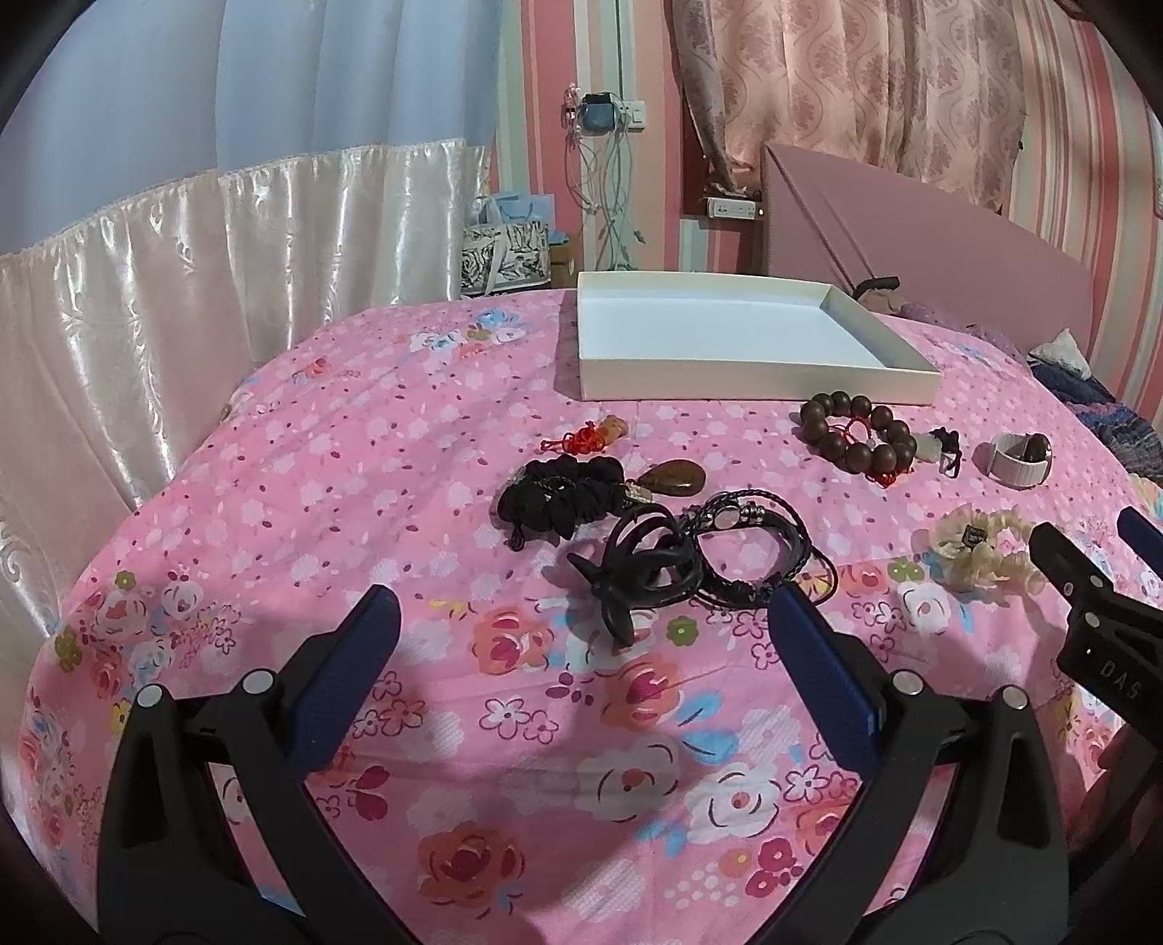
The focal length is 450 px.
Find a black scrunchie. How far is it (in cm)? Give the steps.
Location: (563, 493)
Endpoints: (497, 512), (623, 483)
Apparent size = sqrt((623 - 497)**2 + (512 - 483)**2) = 129 px
Actual size ~ 6.5 cm
Distance = focal length * actual size / apparent size = 450 * 6.5 / 129 = 22.7 cm
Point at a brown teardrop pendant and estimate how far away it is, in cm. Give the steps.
Location: (676, 477)
Endpoints: (637, 477), (705, 477)
Apparent size = 705 - 637 = 68 px
Actual size ~ 3.9 cm
Distance = focal length * actual size / apparent size = 450 * 3.9 / 68 = 25.8 cm
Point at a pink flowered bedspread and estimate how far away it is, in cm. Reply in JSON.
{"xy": [522, 782], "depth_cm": 13.0}
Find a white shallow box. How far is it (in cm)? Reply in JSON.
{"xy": [656, 336], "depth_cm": 42.0}
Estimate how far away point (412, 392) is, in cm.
32.2
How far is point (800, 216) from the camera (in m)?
1.033
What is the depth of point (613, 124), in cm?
99.2
